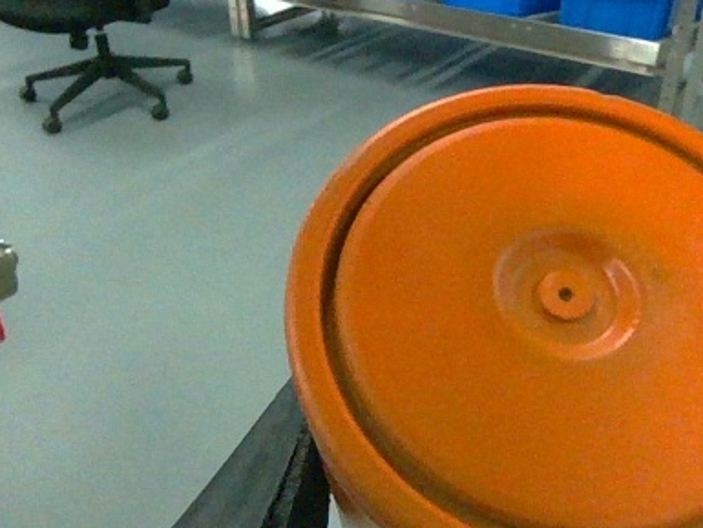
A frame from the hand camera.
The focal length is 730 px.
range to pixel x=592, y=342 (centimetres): 6
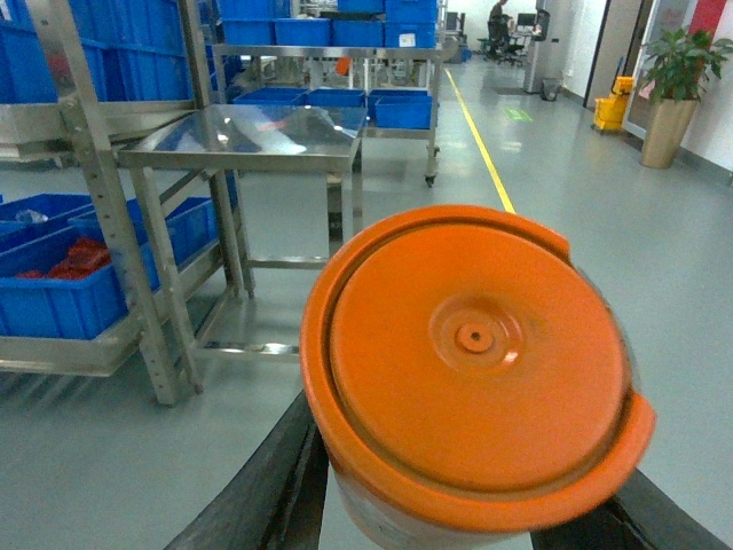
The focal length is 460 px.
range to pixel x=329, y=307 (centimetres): 7
